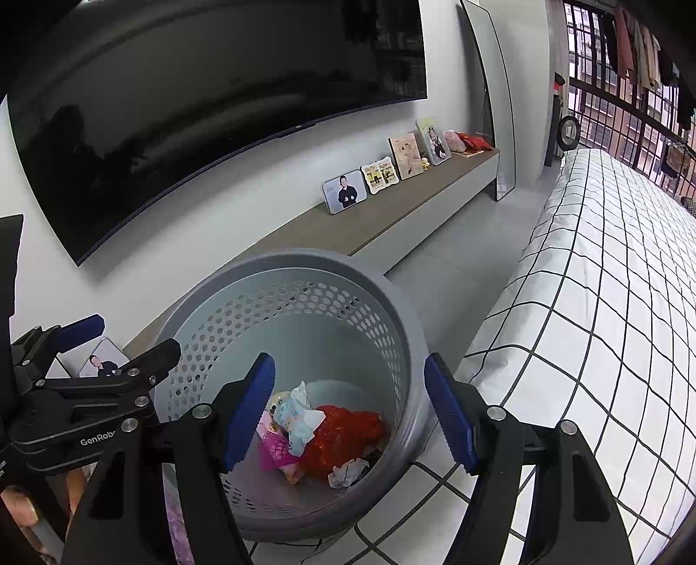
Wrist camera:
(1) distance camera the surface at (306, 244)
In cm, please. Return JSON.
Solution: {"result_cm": 82.3}
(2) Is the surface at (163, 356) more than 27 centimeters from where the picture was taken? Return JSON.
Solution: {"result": false}
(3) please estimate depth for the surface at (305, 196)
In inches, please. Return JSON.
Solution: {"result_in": 36.2}
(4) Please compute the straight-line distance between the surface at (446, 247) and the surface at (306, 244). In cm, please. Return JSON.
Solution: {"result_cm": 78.3}
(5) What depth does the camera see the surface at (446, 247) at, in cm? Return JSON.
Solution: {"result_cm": 128.1}
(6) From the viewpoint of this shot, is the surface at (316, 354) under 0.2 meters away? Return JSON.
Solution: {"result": false}
